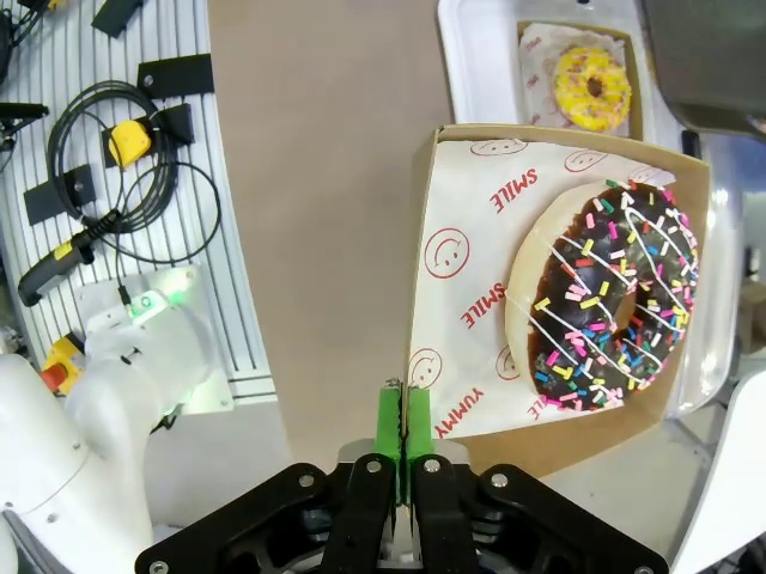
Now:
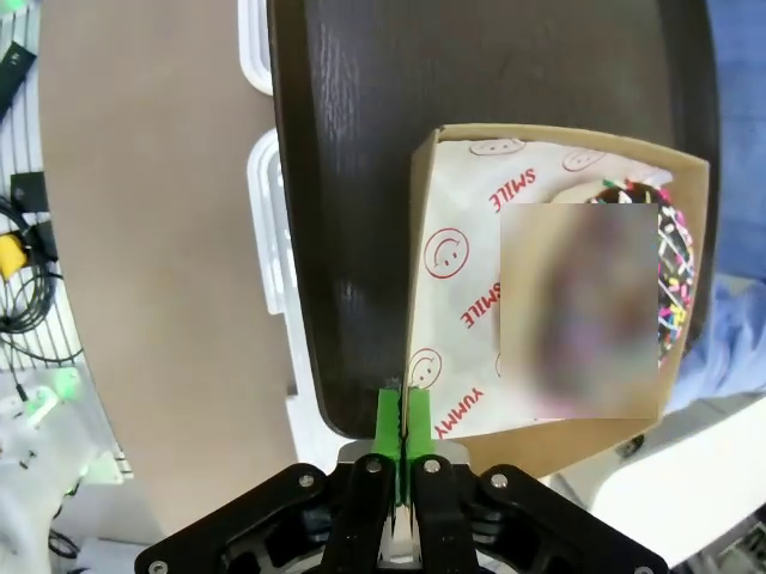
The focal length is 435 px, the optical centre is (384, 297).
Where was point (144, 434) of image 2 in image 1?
[292, 307]
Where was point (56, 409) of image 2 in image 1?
[165, 314]
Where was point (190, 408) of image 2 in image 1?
[355, 267]
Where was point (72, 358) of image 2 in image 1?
[190, 257]
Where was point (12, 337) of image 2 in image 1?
[118, 239]
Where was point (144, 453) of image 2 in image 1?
[287, 334]
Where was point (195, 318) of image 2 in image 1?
[373, 159]
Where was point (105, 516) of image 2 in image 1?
[178, 499]
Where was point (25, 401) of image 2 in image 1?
[127, 305]
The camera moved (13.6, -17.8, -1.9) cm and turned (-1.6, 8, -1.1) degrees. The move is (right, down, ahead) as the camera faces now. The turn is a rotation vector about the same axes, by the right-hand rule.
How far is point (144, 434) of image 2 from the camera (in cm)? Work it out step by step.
Match in image 1: (292, 307)
Lens distortion: too large to triangulate
Estimated depth: about 47.0 cm
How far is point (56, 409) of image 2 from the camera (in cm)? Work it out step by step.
Match in image 1: (165, 314)
Lens distortion: too large to triangulate
Estimated depth: about 53.5 cm
